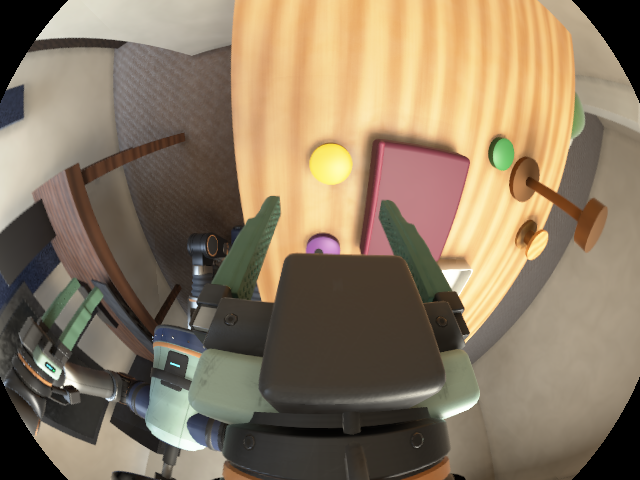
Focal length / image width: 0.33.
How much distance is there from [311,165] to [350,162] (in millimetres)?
51

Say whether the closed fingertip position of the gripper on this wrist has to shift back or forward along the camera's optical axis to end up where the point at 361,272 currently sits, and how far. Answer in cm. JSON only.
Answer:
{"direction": "back", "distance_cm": 12.1}

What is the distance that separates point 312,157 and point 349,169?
0.166 ft

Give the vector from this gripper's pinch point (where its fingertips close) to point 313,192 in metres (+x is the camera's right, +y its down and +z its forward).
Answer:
(-0.018, -0.042, 0.131)

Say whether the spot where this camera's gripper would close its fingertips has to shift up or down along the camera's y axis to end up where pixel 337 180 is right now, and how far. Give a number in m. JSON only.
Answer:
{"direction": "up", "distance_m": 0.052}

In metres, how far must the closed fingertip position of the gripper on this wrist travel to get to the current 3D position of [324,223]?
0.160

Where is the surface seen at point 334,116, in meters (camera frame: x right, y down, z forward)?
(0.019, -0.159, 0.237)

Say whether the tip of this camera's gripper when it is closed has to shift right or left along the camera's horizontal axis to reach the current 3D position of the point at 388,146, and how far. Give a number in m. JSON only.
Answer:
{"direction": "right", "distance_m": 0.072}

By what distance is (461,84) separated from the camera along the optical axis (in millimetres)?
190

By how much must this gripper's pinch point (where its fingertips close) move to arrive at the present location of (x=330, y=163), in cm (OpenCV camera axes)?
(0.5, -7.2, 9.2)

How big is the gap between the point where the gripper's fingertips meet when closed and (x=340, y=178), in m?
0.118

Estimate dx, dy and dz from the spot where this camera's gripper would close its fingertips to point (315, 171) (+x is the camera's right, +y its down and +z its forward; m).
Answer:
(-0.014, -0.063, 0.098)

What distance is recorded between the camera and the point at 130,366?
89.5 centimetres

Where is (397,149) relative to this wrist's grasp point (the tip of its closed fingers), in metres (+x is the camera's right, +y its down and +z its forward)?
(0.083, -0.080, 0.055)

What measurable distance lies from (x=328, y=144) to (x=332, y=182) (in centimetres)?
5.2

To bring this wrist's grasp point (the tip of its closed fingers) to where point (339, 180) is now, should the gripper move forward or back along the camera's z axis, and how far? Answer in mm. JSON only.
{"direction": "forward", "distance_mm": 105}

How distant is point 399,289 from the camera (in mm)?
41

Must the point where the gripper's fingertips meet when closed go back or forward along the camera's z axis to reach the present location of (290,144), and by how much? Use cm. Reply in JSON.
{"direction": "forward", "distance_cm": 9.3}

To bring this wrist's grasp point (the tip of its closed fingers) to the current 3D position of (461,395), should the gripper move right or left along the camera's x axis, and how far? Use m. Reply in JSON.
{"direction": "right", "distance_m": 0.029}

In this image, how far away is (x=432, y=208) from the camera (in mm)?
261
